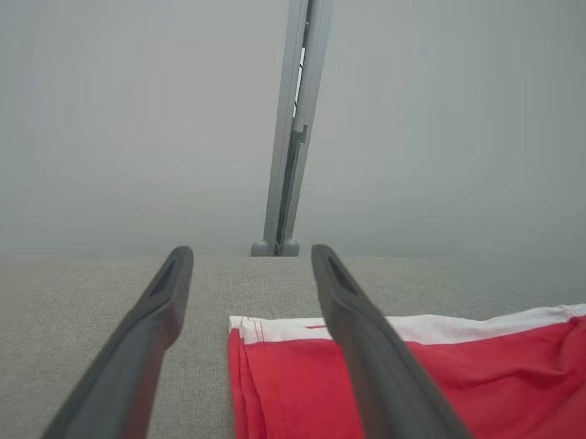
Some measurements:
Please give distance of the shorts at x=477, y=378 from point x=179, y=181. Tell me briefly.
As the crow flies, the shorts at x=477, y=378 to point x=179, y=181 is 56.7 centimeters.

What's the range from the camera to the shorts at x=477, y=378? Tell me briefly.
The shorts at x=477, y=378 has a depth from the camera of 22.2 centimeters.

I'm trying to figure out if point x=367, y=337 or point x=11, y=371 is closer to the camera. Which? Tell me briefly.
Depth-wise, of point x=367, y=337 and point x=11, y=371, the nearer is point x=367, y=337.

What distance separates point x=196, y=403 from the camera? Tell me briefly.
Seen from the camera, point x=196, y=403 lies at a depth of 19.7 centimeters.

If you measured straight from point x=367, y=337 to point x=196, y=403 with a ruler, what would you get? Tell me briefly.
As the crow flies, point x=367, y=337 to point x=196, y=403 is 18.1 centimeters.

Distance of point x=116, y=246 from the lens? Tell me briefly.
Measured from the camera, point x=116, y=246 is 63.2 centimeters away.

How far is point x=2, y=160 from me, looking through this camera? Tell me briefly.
Point x=2, y=160 appears at a camera distance of 50.7 centimeters.

